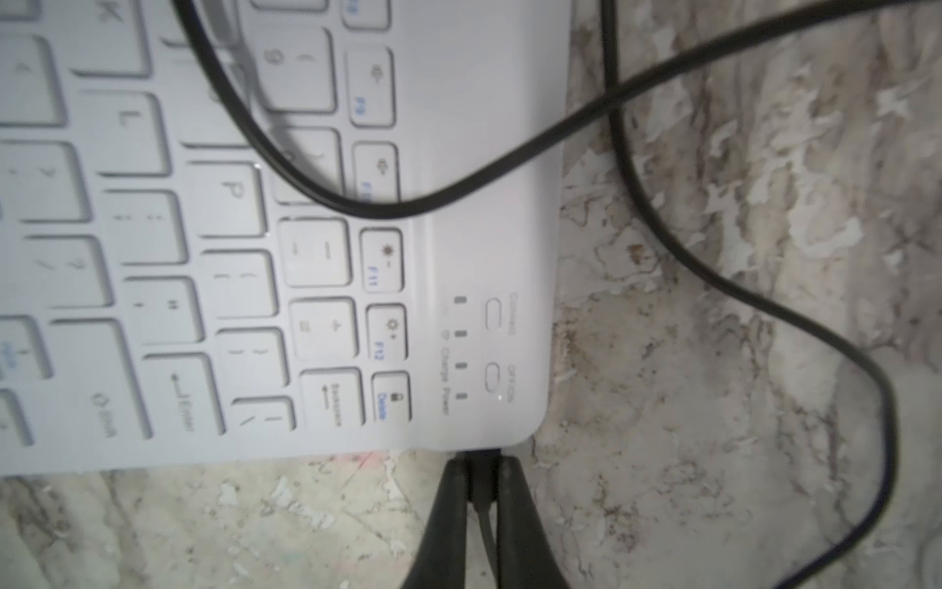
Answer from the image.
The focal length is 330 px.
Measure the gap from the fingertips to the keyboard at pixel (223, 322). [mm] It's 75 mm.
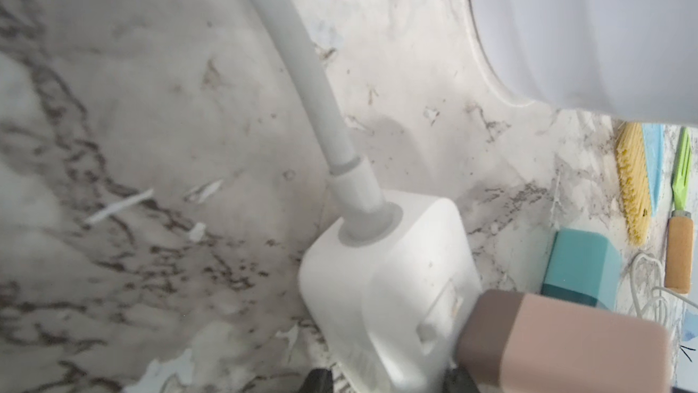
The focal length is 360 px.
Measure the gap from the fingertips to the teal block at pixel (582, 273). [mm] It's 137 mm.
